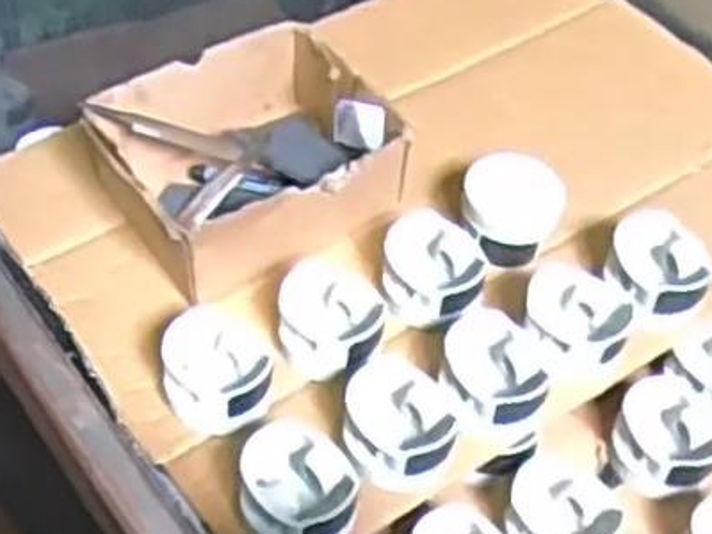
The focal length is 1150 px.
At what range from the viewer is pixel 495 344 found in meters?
0.820

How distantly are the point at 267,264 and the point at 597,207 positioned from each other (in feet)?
0.930

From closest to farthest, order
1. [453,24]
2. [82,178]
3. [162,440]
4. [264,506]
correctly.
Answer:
1. [264,506]
2. [162,440]
3. [82,178]
4. [453,24]

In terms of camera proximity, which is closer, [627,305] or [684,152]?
[627,305]

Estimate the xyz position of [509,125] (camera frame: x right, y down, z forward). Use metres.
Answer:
(0.134, -0.124, 1.020)

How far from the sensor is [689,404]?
86.8 centimetres

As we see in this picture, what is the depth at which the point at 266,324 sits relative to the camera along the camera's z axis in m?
0.864

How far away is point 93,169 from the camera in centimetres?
96.0

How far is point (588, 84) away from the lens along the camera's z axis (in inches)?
41.50

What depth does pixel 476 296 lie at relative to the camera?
2.819ft

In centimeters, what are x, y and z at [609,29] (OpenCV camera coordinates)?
(23.4, -22.0, 108.8)

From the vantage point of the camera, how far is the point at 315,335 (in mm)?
820

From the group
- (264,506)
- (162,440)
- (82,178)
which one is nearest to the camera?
(264,506)

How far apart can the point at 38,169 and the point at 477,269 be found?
0.382 metres

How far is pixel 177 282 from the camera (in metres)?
0.854

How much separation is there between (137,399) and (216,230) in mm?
135

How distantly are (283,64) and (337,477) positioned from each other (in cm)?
39.0

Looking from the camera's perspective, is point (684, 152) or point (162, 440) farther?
point (684, 152)

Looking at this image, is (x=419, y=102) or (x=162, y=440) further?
(x=419, y=102)

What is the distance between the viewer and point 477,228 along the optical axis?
895mm

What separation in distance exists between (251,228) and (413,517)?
23.6 centimetres

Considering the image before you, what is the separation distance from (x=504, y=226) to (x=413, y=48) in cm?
30.1

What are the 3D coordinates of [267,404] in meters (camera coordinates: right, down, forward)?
(-0.062, 0.098, 0.814)
